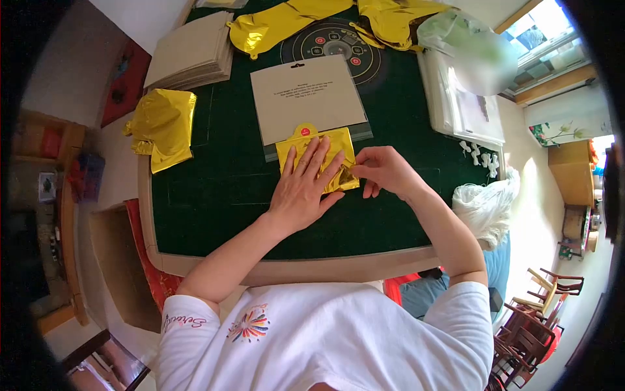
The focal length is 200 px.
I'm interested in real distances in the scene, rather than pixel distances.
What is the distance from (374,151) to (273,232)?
202 mm

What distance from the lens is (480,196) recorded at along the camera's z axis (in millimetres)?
320

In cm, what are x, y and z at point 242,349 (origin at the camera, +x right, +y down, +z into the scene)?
(-8.3, 18.0, 16.7)

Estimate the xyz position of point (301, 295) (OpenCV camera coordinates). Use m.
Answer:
(-0.020, 0.160, 0.282)

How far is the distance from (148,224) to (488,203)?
2.443ft

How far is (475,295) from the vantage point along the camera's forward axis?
0.193m

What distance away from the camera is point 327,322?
0.227 metres

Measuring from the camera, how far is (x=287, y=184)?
31.6cm

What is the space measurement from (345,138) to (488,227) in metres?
0.408

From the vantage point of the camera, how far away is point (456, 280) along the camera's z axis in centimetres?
25.8

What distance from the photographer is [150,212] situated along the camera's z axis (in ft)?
1.074

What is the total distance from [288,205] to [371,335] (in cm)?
22.1

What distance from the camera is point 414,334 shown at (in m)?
0.184

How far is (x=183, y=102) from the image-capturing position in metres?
0.311

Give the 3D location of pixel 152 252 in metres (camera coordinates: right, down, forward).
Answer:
(-0.370, 0.135, 0.329)

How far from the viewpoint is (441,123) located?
1.069 feet
